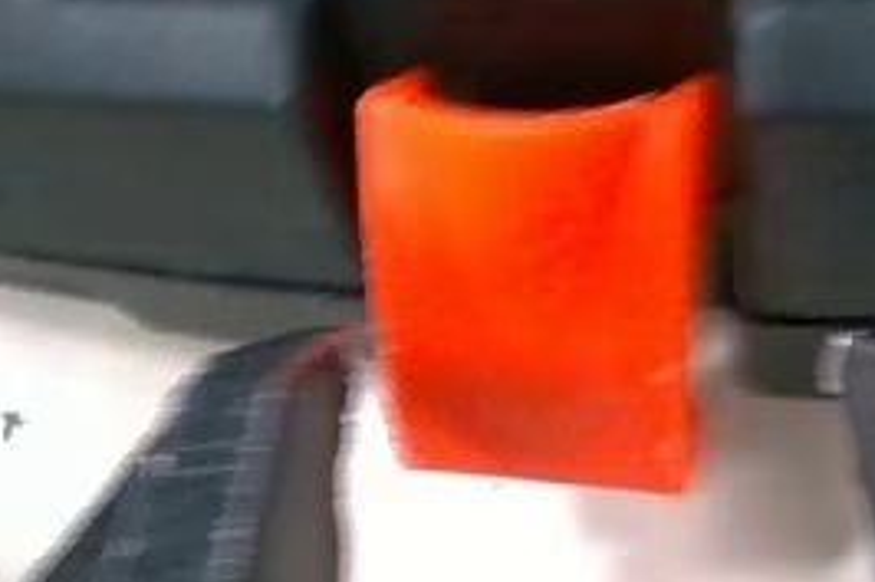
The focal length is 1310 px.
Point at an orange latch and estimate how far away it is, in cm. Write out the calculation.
Pixel: (534, 238)
Edge pixels: (365, 269), (700, 286)
Size in the image = √((700 − 365)² + (286 − 269)²) = 335 px
True size ≈ 2.6 cm
Depth = focal length × true size ÷ size in the image = 1310 × 2.6 ÷ 335 = 10.2 cm
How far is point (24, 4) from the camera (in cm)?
11.0
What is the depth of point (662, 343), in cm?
9.9
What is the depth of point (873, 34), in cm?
9.0
